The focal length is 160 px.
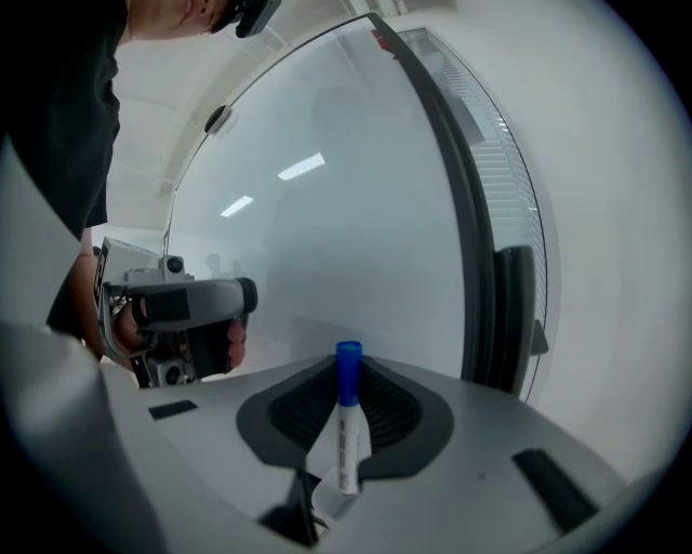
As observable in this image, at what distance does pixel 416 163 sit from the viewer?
0.115 metres

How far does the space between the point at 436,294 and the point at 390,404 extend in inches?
2.96

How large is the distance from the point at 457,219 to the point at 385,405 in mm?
124

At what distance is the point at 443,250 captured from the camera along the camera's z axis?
0.351 feet

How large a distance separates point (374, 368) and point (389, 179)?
0.141m

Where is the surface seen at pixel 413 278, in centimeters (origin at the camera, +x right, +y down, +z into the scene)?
(4.8, 0.3, 11.2)

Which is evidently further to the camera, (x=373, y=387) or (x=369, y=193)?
(x=369, y=193)

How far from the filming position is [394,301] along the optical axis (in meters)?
0.115

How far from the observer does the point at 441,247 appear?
107mm

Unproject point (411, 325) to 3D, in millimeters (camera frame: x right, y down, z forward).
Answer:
(46, 36, 110)

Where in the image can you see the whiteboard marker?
[346,422]

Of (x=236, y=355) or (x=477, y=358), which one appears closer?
(x=477, y=358)

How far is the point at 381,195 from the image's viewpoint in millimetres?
124

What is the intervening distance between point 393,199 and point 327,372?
0.439ft

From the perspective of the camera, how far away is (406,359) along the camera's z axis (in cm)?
10.8

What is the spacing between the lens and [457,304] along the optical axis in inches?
3.94

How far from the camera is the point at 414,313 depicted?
0.360 ft

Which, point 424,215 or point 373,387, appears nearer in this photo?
point 373,387
